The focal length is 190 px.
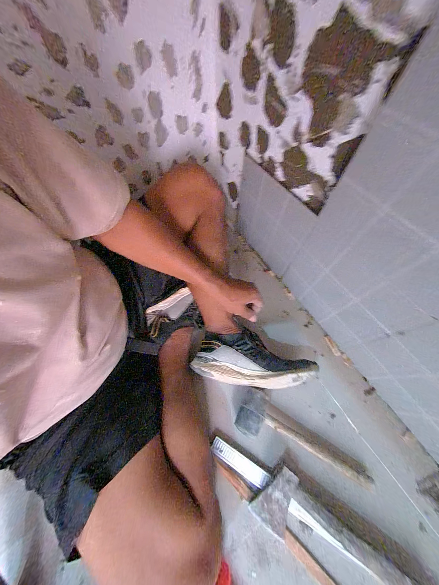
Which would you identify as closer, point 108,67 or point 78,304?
point 78,304

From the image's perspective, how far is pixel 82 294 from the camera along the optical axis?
0.911ft

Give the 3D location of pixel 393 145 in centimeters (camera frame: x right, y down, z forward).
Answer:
(22.1, -18.7, 24.3)

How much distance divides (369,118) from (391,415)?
1.955 feet

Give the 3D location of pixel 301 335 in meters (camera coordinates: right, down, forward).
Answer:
(0.232, 0.122, 0.540)

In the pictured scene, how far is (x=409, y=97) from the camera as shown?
0.212 meters

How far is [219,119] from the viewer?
0.499m

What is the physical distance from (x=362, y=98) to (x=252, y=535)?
2.458 feet

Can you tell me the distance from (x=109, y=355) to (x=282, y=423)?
15.36 inches

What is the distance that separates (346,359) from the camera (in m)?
0.503

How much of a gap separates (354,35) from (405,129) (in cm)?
13.2

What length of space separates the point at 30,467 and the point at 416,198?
2.234 feet

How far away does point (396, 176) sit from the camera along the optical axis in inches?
9.80

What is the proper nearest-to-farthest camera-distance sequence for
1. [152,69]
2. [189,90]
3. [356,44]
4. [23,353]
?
[23,353] < [356,44] < [152,69] < [189,90]

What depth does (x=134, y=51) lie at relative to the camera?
1.172ft

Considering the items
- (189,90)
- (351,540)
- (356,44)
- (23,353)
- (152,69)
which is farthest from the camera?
(189,90)

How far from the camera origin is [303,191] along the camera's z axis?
398mm

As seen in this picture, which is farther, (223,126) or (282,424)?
(223,126)

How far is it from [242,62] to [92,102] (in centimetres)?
30.8

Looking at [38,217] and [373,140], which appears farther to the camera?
[373,140]

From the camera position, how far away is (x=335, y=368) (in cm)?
49.7

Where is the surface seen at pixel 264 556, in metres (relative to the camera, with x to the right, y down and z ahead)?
(0.085, 0.494, 0.356)

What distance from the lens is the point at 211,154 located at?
0.575 meters
